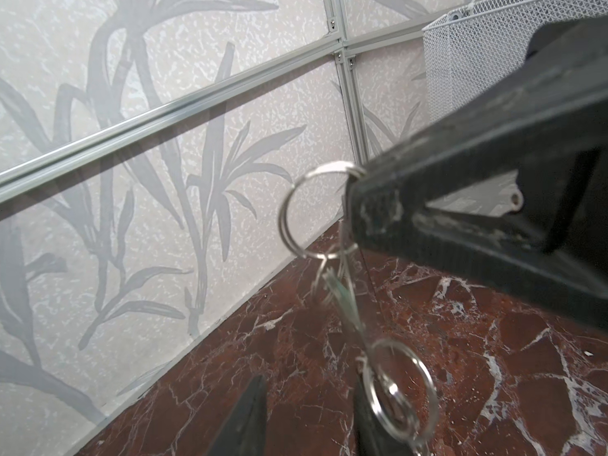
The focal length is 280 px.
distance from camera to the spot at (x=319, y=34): 650mm.
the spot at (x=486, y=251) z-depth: 66mm.
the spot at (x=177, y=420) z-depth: 458mm.
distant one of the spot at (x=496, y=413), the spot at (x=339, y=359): The spot at (x=339, y=359).
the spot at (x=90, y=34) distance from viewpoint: 409mm.
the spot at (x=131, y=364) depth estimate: 540mm.
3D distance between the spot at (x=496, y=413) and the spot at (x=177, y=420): 470mm.
